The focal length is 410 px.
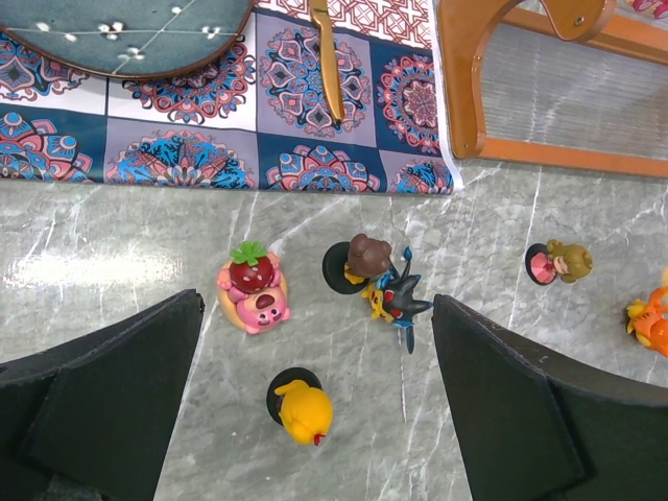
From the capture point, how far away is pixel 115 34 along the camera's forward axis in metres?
0.31

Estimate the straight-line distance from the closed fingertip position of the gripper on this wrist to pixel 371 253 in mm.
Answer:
170

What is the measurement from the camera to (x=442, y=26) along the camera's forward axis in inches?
17.39

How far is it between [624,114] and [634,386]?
626mm

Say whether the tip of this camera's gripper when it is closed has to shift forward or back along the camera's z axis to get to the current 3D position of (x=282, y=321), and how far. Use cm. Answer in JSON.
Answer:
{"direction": "forward", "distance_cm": 18.9}

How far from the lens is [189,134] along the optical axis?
13.04 inches

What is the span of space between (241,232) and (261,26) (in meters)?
0.19

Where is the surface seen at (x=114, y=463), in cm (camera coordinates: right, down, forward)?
(-4.9, 4.7, 9.1)

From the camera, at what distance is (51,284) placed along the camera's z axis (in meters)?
0.28

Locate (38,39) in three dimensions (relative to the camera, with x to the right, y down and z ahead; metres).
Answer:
(-0.207, -0.150, 0.284)

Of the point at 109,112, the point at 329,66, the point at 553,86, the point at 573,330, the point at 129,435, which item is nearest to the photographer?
the point at 129,435

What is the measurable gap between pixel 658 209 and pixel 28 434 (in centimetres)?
68.6

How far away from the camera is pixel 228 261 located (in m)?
0.33

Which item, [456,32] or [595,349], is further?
[595,349]

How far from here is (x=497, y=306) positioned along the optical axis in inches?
16.52

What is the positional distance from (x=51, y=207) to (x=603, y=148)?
60.5cm

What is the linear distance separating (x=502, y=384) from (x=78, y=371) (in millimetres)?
86

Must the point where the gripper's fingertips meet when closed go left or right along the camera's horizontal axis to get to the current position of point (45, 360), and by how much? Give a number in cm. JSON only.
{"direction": "left", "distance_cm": 5.2}

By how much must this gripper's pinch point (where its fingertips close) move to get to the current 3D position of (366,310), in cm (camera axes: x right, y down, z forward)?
(3.7, 3.4, 21.8)

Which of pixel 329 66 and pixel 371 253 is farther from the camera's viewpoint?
pixel 329 66

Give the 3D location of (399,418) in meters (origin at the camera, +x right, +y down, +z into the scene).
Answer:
(0.059, 0.147, 0.362)

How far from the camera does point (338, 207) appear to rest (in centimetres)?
37.2

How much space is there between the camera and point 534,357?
0.09 m

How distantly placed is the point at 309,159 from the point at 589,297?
362mm

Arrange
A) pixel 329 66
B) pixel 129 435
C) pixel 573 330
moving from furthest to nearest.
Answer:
pixel 573 330
pixel 329 66
pixel 129 435

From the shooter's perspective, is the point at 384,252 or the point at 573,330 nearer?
the point at 384,252

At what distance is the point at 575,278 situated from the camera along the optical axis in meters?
0.41
